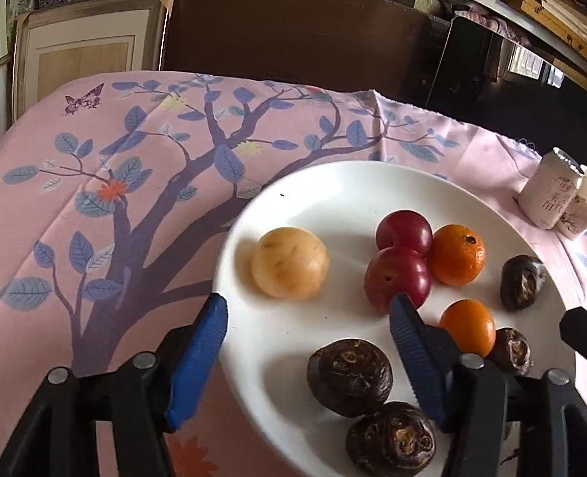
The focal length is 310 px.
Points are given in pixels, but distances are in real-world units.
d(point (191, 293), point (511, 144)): 0.570 m
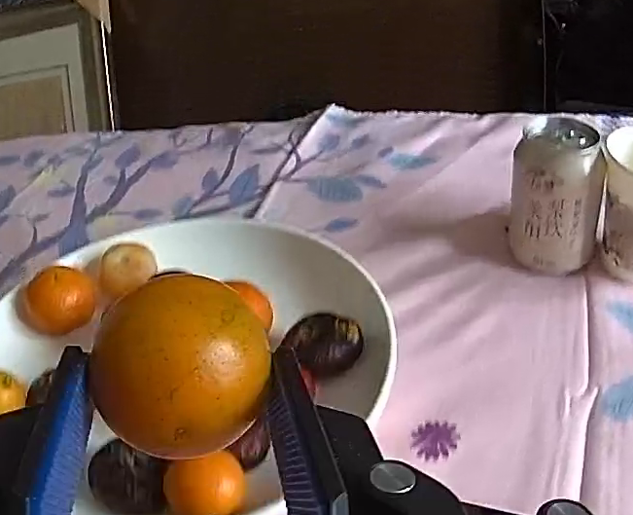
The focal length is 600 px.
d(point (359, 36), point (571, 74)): 0.408 m
